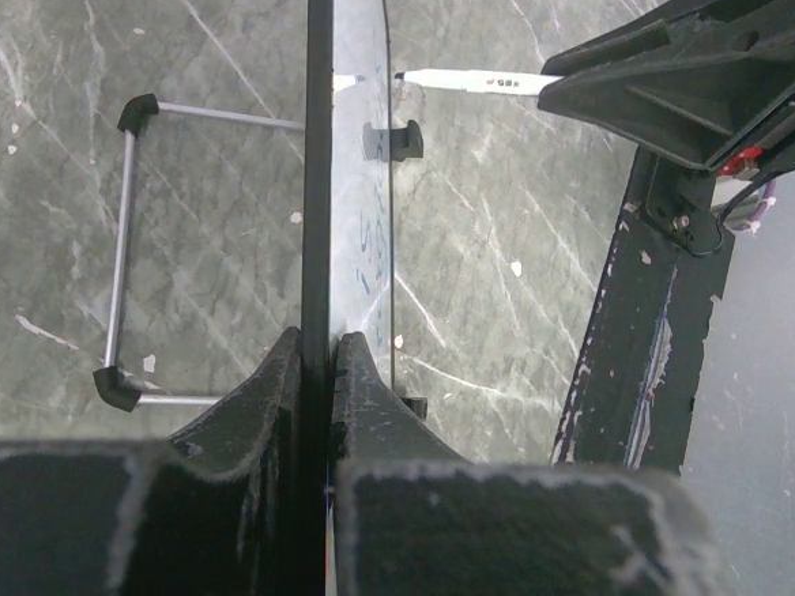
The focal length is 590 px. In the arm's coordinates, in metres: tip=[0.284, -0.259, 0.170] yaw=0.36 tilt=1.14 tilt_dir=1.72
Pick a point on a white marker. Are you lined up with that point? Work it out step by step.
White marker: at (522, 85)
Spot straight below the gripper: (200, 368)
Error right in the picture ≈ 0.112 m
Error up in the picture ≈ 0.125 m
Picture right, in the arm's axes = (cos(yaw), sin(yaw)) = (cos(0.36), sin(0.36)) = (0.936, 0.352)
Picture up, in the arm's axes = (-sin(yaw), cos(yaw)) = (-0.352, 0.936)
Move = error right * picture right + error up * picture up = 0.112 * (0.936, 0.352) + 0.125 * (-0.352, 0.936) = (0.061, 0.156) m
Goal = tip + move = (0.284, -0.259) + (0.061, 0.156) = (0.345, -0.103) m
Distance to move = sqrt(0.061^2 + 0.156^2) = 0.168 m
Lined up (within 0.02 m)? 0.168 >= 0.02, so no
